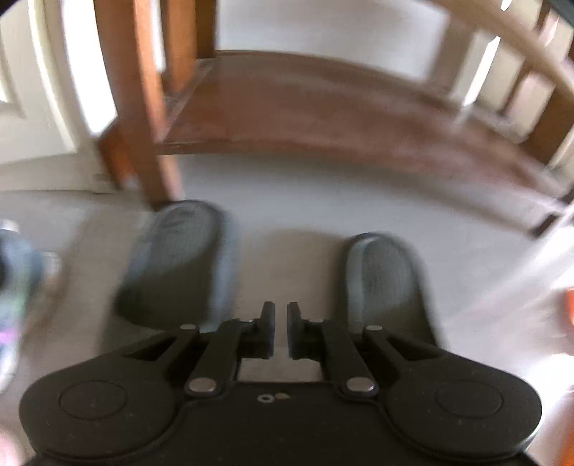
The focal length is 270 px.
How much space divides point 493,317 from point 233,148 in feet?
1.248

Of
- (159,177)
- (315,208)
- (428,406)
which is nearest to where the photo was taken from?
(428,406)

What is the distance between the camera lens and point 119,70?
5.43 inches

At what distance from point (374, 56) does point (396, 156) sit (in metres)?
0.368

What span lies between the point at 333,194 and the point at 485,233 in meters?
0.280

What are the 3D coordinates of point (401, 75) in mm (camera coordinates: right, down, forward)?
(260, -381, 452)

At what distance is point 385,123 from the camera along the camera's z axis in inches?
11.21

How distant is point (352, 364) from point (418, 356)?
24 mm

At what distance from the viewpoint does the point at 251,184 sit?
12.79 inches

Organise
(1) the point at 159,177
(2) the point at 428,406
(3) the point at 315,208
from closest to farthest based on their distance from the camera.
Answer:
(2) the point at 428,406 → (1) the point at 159,177 → (3) the point at 315,208

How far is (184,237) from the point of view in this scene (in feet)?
0.759

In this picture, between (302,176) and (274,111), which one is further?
(302,176)

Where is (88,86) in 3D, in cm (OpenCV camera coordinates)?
(-20.8, -17.1, 18.3)

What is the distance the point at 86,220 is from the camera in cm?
26.0

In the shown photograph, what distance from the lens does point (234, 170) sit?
334 mm

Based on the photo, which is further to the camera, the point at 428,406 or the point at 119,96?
the point at 119,96

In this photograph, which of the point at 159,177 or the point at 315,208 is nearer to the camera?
the point at 159,177

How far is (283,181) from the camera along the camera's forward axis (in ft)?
1.099

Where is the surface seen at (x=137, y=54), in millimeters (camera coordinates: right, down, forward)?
(-107, -141, 132)

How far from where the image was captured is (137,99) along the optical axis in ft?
0.535

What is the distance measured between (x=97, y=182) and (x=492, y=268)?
1.861ft

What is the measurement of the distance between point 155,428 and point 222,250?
7.84 inches

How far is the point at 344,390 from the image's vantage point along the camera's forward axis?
5.8cm
